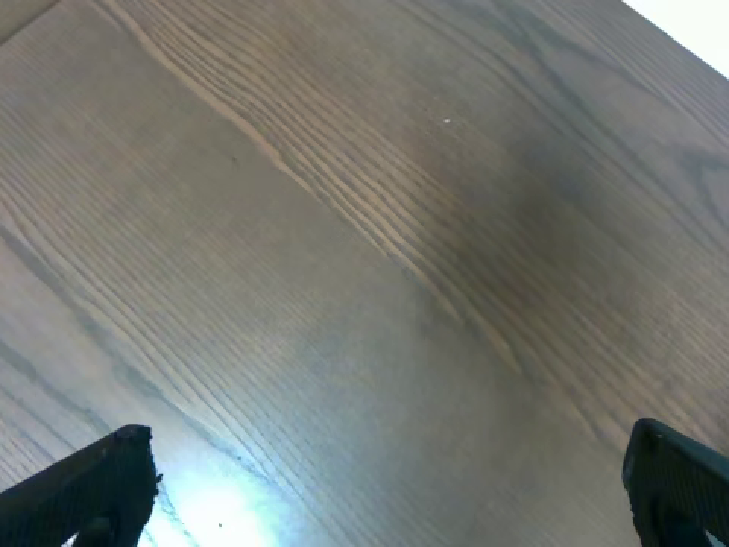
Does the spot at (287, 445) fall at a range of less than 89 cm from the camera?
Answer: Yes
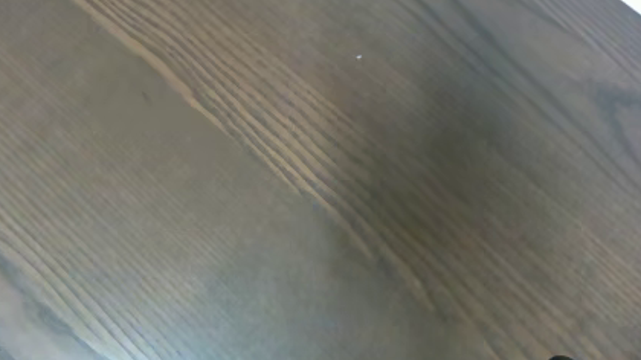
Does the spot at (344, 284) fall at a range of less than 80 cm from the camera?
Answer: Yes
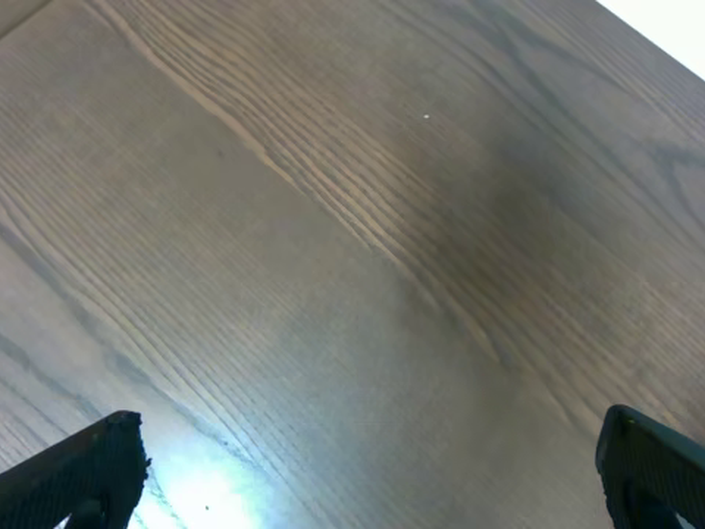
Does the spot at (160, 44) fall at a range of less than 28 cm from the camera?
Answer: No
